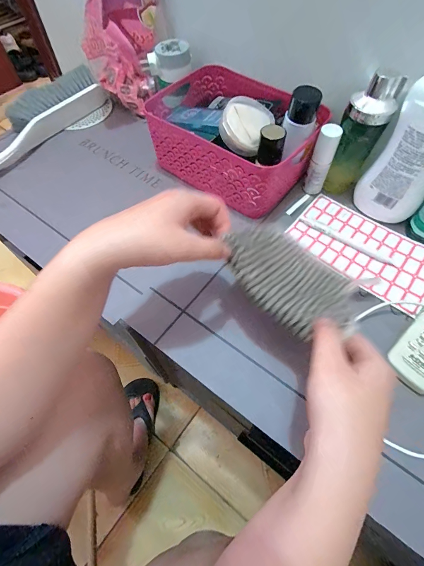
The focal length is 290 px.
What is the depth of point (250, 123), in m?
0.386
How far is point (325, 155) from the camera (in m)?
0.413
